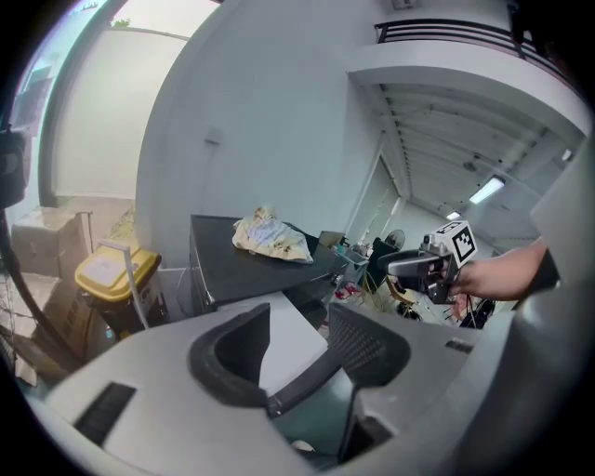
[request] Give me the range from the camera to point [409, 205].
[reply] Looks like 4.32 meters.
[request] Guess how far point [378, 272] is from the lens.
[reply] The depth is 2.46 meters.
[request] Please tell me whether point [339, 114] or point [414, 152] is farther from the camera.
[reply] Probably point [414, 152].
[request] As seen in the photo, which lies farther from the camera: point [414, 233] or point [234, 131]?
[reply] Point [414, 233] is the farther one.
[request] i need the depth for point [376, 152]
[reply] Depth: 1.79 meters.
